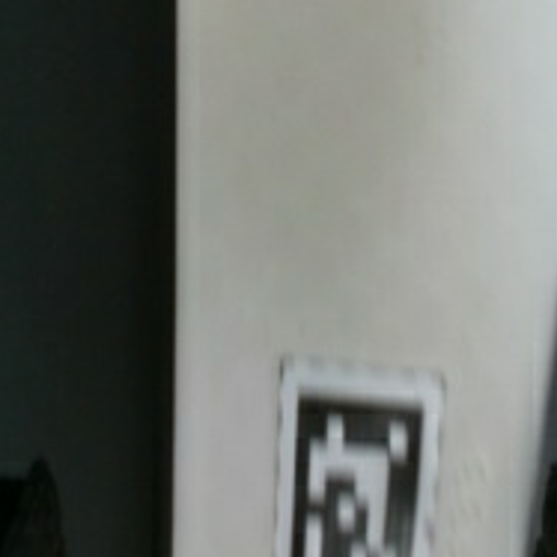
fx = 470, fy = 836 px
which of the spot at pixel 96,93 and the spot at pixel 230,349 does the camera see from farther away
the spot at pixel 96,93
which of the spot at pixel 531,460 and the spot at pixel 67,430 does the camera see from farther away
the spot at pixel 67,430
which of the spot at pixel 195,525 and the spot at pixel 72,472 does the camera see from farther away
the spot at pixel 72,472
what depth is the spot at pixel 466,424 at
about 76 mm
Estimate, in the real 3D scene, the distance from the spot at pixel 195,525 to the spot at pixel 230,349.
about 18 mm
